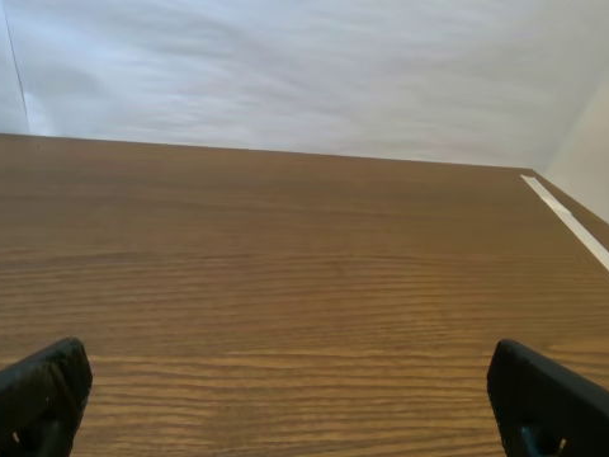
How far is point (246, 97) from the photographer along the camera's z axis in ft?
1.91

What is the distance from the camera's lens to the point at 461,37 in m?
0.59

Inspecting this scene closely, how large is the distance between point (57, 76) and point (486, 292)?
574mm

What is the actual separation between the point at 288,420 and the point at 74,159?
1.418ft

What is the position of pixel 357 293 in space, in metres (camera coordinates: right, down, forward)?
(0.049, 0.061, 0.390)

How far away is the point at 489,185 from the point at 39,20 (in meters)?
0.65

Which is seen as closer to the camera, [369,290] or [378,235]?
[369,290]

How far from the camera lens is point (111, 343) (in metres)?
0.30

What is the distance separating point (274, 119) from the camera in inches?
23.96

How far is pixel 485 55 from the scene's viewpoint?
61.0cm

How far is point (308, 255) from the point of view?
0.43 m

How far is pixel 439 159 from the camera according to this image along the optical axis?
702mm

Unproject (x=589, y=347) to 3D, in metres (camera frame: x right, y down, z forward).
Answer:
(0.256, 0.107, 0.380)

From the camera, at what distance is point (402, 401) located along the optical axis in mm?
299

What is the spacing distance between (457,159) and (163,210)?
49.5cm

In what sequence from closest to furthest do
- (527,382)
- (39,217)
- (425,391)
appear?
(527,382), (425,391), (39,217)

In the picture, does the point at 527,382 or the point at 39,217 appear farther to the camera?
the point at 39,217

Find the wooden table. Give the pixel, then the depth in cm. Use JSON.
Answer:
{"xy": [263, 254], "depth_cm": 41.7}
